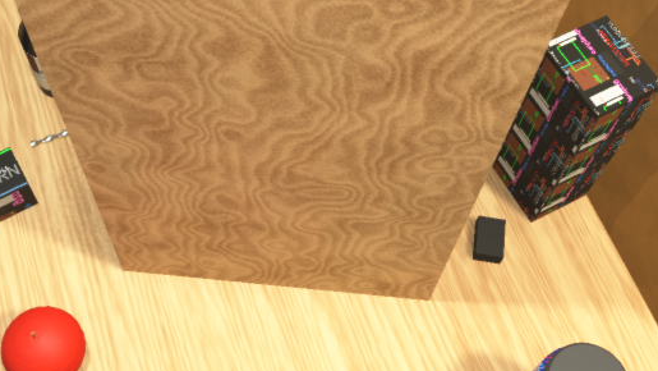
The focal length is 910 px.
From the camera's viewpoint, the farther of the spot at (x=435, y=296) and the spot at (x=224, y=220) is the spot at (x=435, y=296).
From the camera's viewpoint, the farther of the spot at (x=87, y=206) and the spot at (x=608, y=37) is the spot at (x=87, y=206).
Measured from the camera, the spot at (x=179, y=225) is 750 mm away.
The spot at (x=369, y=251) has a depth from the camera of 767 mm.
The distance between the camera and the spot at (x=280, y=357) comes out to 833 mm.
